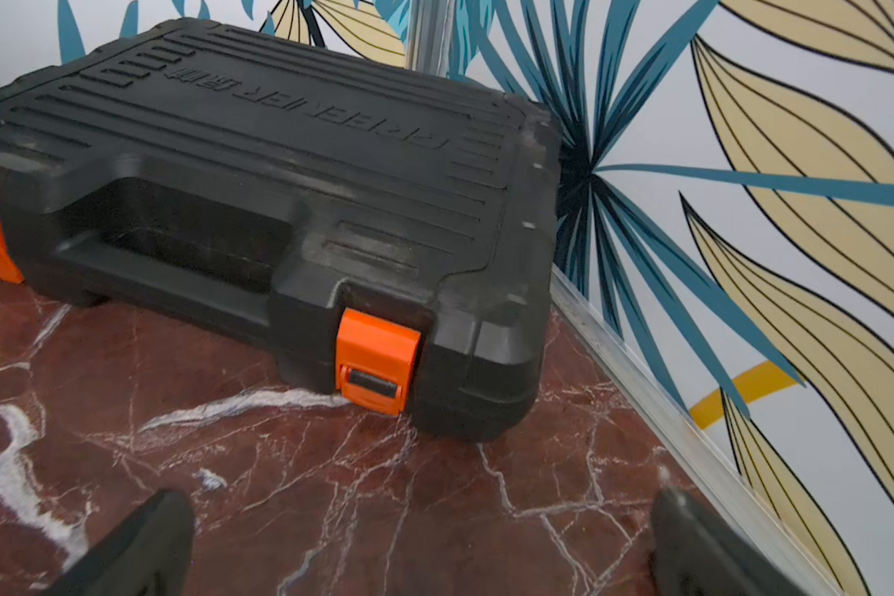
- remaining gripper advance to the black case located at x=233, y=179: 0.187 metres
- required lateral move for the black case: Left
